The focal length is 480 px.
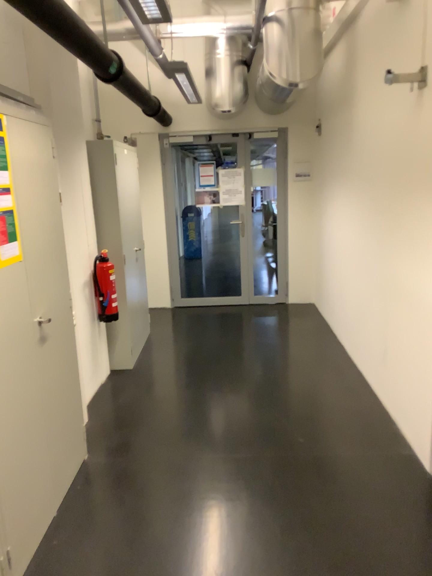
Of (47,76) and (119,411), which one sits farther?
(119,411)

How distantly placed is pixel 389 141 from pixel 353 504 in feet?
6.79

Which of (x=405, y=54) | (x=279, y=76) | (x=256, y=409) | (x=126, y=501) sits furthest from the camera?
(x=279, y=76)

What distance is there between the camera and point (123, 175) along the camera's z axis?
3.92 meters

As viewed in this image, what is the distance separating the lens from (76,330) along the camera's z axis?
3367 millimetres

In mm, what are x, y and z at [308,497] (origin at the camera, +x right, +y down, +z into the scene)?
(461, 1067, 2354)

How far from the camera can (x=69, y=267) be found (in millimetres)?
3287

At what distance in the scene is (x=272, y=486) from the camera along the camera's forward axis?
2.45 m

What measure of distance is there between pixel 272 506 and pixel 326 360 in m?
1.97

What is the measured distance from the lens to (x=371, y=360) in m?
3.46

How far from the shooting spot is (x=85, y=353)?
3430 millimetres

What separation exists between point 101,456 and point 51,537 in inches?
25.6

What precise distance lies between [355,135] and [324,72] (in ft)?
4.07

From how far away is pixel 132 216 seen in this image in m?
4.01

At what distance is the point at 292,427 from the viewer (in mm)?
3006

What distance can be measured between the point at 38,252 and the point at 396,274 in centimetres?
204

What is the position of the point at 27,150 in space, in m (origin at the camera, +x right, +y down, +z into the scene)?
(-0.82, -0.57, 2.08)

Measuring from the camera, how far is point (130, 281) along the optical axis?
4.00 metres

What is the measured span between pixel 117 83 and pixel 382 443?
2.65 m

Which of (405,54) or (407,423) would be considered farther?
(407,423)

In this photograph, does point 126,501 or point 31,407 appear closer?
point 31,407

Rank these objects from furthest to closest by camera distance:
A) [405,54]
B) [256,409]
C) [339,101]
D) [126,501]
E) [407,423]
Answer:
[339,101] → [256,409] → [407,423] → [405,54] → [126,501]

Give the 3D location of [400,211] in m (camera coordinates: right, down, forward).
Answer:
(1.09, -0.41, 2.80)
